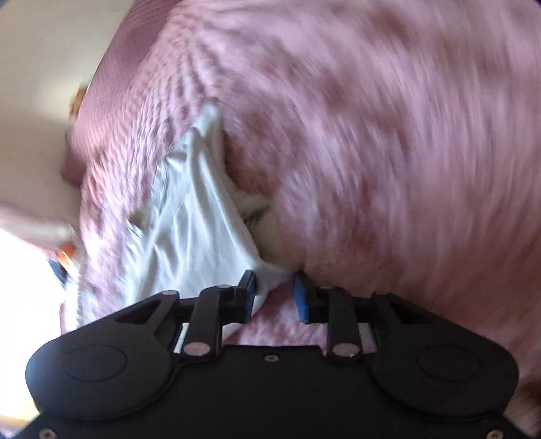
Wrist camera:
the surface at (444, 133) depth from viewpoint: 3.7 in.
camera-nearest of the surface at (428, 122) and the surface at (142, 306): The surface at (142, 306).
which farther the surface at (258, 59) or the surface at (269, 217): The surface at (258, 59).
